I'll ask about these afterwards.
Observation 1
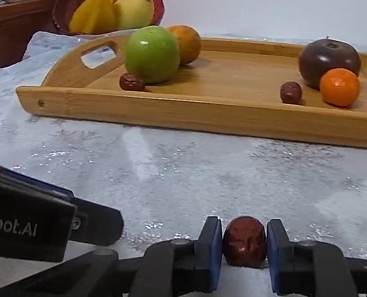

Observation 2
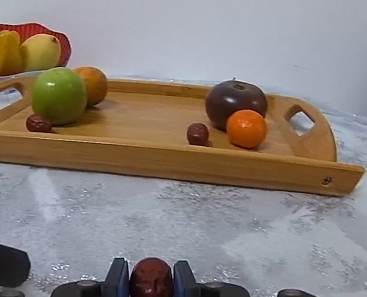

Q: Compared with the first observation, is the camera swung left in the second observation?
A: no
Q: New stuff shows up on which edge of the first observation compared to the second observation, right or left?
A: left
